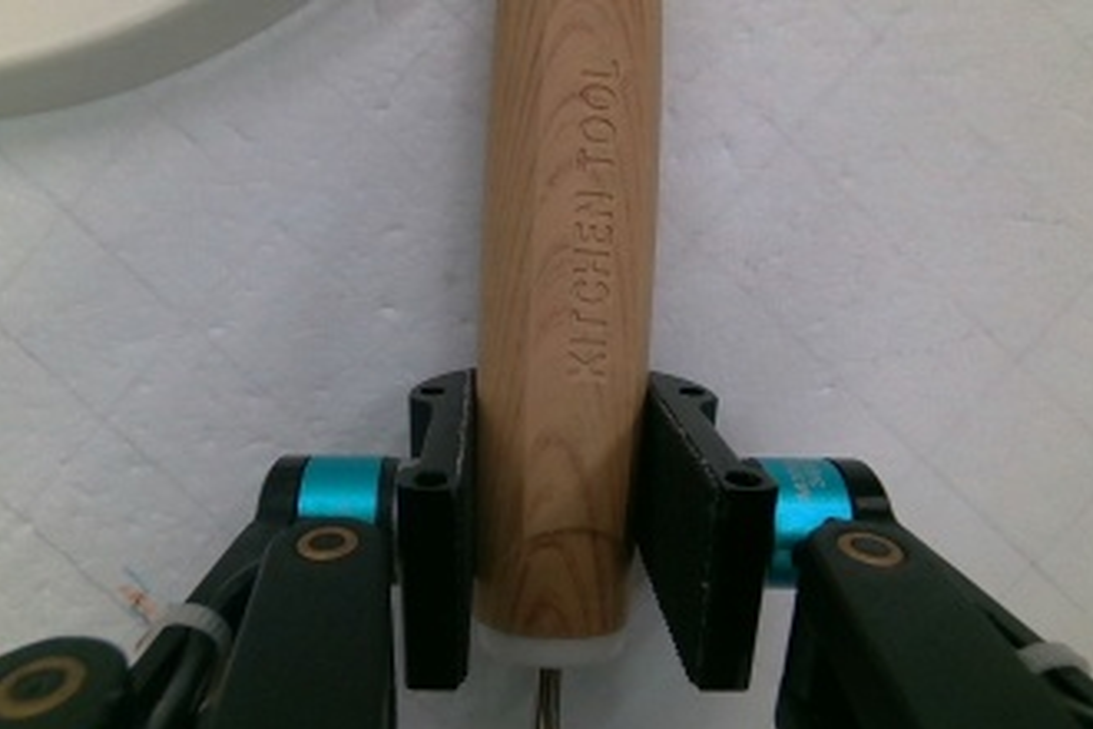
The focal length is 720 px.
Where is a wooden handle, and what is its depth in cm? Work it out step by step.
Pixel: (577, 74)
Endpoints: (483, 314), (648, 322)
Size in the image = sqrt((648 - 483)^2 + (322 - 314)^2) = 165 px
Actual size ≈ 2.0 cm
Depth = focal length * actual size / size in the image = 720 * 2.0 / 165 = 8.7 cm
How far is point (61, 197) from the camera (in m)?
0.106
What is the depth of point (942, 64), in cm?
10.6
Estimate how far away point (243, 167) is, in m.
0.106
